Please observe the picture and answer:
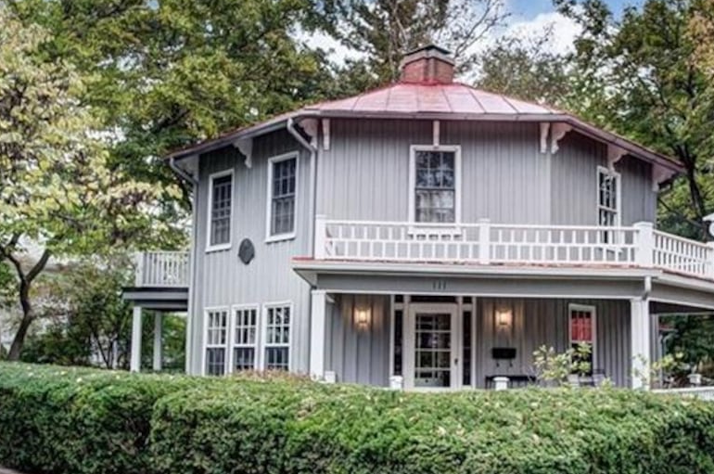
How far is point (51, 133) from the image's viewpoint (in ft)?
31.0

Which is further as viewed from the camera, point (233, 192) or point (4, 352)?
point (4, 352)

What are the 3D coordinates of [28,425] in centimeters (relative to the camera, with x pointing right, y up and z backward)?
(-379, -220, -958)

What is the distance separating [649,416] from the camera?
231 inches

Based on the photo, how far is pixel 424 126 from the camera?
14.5 m

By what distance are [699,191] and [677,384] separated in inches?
203

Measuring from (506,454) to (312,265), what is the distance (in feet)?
25.5

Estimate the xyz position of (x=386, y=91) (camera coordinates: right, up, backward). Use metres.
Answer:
(0.63, 2.96, -16.06)

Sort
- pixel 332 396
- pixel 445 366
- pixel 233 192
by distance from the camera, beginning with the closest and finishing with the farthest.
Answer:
1. pixel 332 396
2. pixel 445 366
3. pixel 233 192

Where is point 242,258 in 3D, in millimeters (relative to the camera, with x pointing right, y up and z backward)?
(-2252, -432, -16074)

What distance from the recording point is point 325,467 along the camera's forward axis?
5.36 metres

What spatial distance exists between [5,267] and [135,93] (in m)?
5.15

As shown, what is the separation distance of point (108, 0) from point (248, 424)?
16.9 metres

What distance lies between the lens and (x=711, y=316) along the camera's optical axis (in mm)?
22729

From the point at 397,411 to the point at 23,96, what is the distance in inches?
255

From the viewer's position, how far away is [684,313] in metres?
16.6

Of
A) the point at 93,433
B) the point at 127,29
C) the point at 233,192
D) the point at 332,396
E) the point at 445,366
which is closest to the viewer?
the point at 332,396

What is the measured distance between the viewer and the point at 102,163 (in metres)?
10.3

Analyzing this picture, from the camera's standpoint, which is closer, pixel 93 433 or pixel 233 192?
pixel 93 433

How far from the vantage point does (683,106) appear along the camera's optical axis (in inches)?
717

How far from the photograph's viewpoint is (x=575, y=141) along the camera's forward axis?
14781 millimetres

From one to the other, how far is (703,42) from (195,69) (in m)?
11.5

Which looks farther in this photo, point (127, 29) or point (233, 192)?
point (127, 29)
